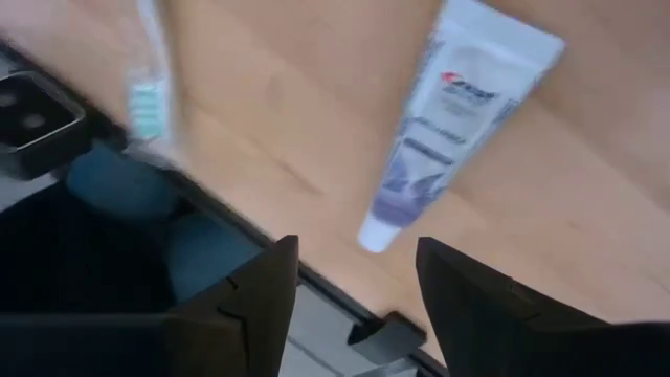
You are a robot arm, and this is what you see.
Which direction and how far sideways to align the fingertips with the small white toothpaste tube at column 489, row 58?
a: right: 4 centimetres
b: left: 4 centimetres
a
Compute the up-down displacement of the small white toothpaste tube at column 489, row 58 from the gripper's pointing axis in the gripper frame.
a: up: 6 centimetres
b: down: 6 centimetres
a
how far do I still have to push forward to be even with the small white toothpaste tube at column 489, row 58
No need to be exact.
2 centimetres
